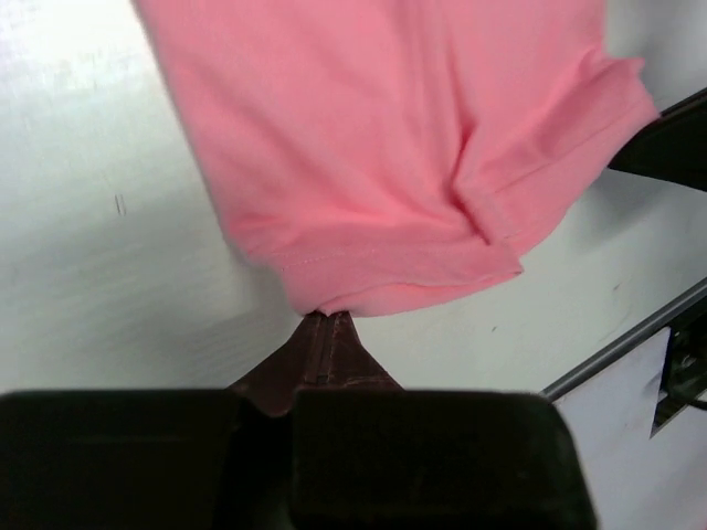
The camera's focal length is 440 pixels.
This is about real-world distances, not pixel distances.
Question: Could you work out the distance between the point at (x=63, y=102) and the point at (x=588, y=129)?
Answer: 217 millimeters

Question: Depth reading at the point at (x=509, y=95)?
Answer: 202 millimeters

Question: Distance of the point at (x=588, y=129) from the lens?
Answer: 206 millimeters

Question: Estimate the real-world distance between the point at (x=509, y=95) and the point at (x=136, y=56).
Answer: 158 millimeters

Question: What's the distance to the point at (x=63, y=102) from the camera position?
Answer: 134 millimeters

